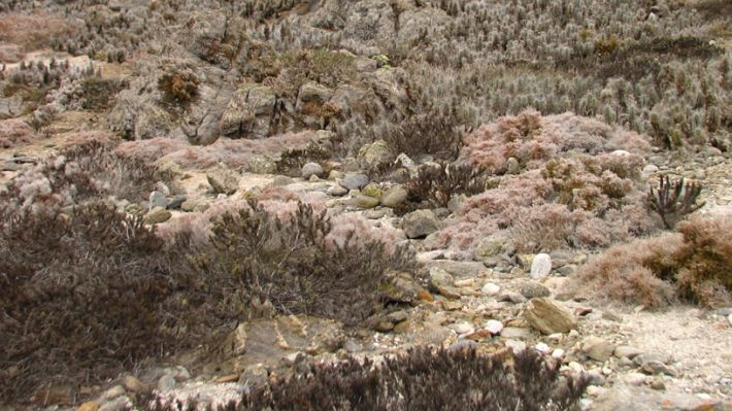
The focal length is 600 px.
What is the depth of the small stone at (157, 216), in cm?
627.0
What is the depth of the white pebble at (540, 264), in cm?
463.3
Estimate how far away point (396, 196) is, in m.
6.715
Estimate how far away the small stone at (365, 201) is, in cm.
677.3
